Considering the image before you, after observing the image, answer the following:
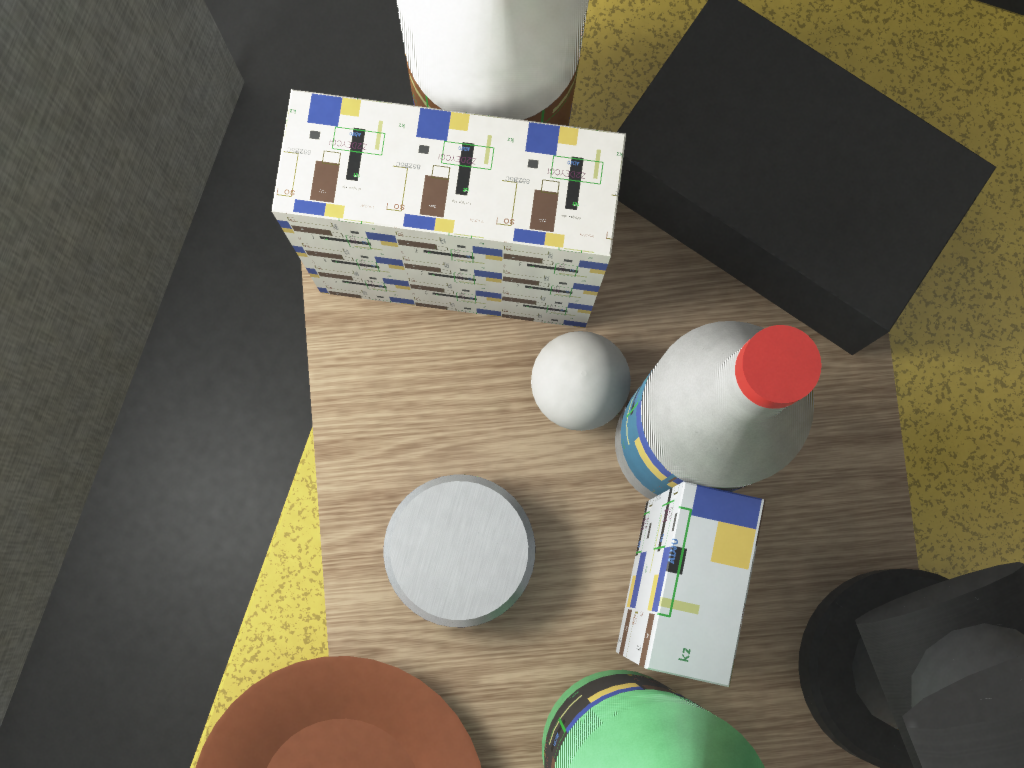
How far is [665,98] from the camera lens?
0.780 metres

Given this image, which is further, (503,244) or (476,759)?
(476,759)

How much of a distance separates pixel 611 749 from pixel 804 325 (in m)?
0.357

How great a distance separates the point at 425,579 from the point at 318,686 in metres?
0.088

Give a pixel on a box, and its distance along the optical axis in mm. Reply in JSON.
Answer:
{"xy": [691, 582], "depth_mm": 659}

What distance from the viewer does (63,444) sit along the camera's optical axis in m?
1.408

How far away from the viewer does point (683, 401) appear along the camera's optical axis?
623 mm

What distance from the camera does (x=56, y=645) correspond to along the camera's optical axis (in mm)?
1519

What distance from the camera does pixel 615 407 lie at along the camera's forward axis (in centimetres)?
79.6

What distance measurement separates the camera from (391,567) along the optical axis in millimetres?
789

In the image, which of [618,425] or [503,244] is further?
[618,425]

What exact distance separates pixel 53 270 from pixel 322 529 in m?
0.530

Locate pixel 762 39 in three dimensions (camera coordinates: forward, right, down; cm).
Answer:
(78.5, 13.8, -19.0)

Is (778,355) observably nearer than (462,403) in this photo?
Yes

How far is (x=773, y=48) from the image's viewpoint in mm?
785

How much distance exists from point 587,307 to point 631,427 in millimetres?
83

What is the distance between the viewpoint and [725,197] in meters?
0.772

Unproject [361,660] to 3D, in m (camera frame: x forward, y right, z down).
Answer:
(0.797, -0.084, 0.155)
